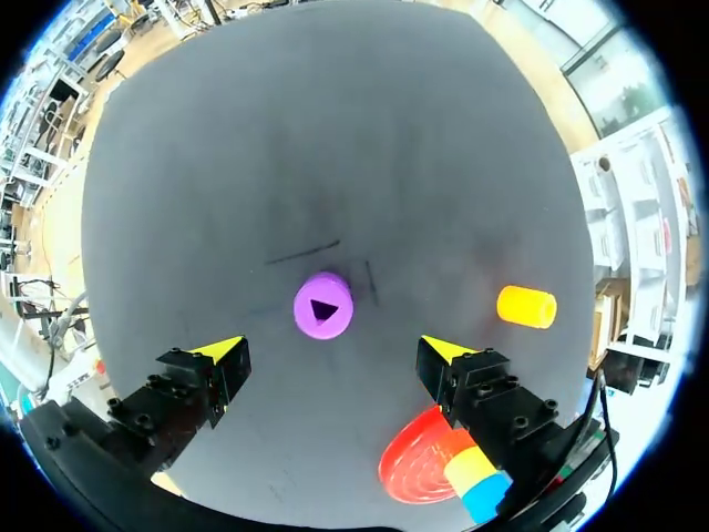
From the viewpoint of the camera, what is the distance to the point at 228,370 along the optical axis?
0.284 feet

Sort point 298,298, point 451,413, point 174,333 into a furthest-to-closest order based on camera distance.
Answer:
point 174,333
point 298,298
point 451,413

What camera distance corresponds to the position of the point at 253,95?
0.552 ft

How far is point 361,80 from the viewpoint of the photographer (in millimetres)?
171

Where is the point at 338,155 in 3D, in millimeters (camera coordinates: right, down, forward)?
(-2, -80, 169)

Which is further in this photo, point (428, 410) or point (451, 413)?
point (428, 410)

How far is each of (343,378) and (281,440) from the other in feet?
0.306

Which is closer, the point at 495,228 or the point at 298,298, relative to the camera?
the point at 298,298

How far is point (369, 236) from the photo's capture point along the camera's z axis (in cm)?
16.8

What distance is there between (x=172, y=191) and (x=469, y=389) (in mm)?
247

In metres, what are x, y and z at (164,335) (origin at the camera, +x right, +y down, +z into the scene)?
(-0.162, 0.070, 0.161)

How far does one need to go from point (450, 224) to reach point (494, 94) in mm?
186

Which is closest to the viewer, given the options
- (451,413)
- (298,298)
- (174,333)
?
(451,413)

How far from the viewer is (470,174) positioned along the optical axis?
0.173 m

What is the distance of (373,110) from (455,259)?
14.3 cm

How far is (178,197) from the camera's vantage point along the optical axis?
165 millimetres

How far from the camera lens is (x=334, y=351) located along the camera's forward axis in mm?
165

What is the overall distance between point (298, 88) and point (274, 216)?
0.125 meters

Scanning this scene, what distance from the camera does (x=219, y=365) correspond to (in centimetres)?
8.0

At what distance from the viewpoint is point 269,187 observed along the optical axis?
0.548 feet

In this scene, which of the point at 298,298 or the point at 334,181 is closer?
the point at 298,298

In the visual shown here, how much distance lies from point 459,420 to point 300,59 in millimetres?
296

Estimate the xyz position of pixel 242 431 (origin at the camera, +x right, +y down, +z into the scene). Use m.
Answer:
(-0.094, 0.163, 0.162)
